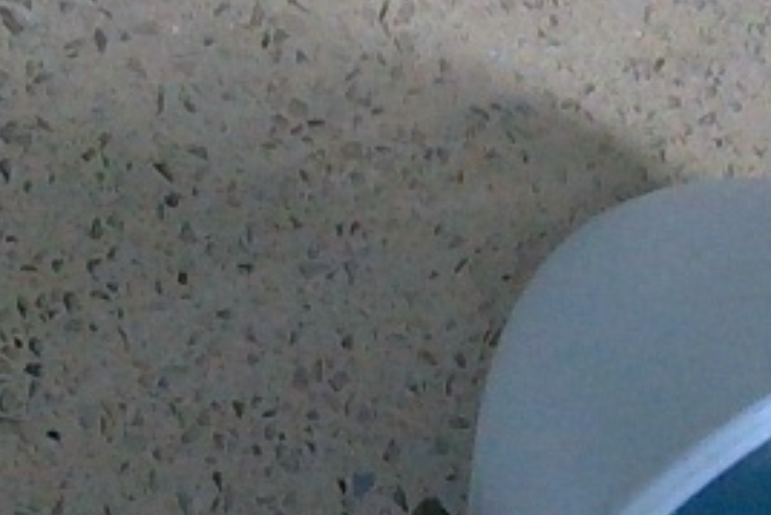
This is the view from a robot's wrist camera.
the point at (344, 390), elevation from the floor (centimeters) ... 0
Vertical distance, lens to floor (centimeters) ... 15
